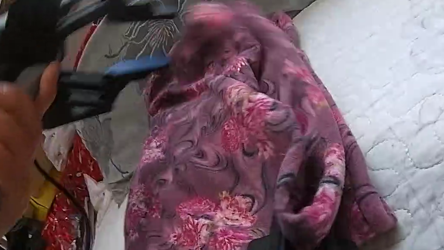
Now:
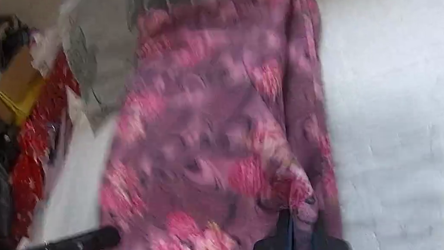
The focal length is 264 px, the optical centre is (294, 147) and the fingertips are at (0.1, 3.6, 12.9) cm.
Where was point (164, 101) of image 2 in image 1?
[172, 124]
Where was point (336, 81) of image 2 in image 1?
[326, 59]
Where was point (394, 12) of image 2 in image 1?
[355, 2]
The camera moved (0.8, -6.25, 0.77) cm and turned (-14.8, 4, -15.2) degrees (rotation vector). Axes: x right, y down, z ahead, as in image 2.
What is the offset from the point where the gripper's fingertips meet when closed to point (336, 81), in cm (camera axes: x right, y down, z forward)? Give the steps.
In image 1: (326, 59)
Lens distortion: small
With the camera's turn undone = (326, 59) rotated by (14.8, -4, 15.2) degrees = (345, -13)
Disparity in y = -13 - 81 = -94 px
Pixels from centre = -13 - 147 = -160 px
Depth = (focal length × move down - pixels from centre × move ahead) / disparity = (264 × (-6.25) - (-160) × 0.77) / (-94) = (-1650 - (-123.2)) / (-94) = -1526.8 / (-94) = 16.2 cm
Right of the camera ≈ 2.7 cm
Down from the camera ≈ -4.2 cm
From the fingertips = (right, down, depth) - fingertips = (2.7, -4.2, 16.2) - (0.1, 3.6, 12.9) = (2.6, -7.8, 3.3) cm
Would the fingertips close on that exact spot? no
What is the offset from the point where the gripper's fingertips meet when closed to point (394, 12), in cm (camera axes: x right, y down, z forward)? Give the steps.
In image 1: (355, 2)
Lens distortion: noticeable, but triangulation still works here
With the camera's turn undone = (355, 2) rotated by (14.8, -4, 15.2) degrees = (398, -74)
Disparity in y = -74 - 12 = -86 px
Pixels from centre = -74 - 147 = -221 px
Depth = (focal length × move down - pixels from centre × move ahead) / disparity = (264 × (-6.25) - (-221) × 0.77) / (-86) = (-1650 - (-170.17)) / (-86) = -1479.83 / (-86) = 17.2 cm
Right of the camera ≈ 7.6 cm
Down from the camera ≈ -10.3 cm
From the fingertips = (right, down, depth) - fingertips = (7.6, -10.3, 17.2) - (0.1, 3.6, 12.9) = (7.5, -13.9, 4.3) cm
Would the fingertips close on that exact spot? no
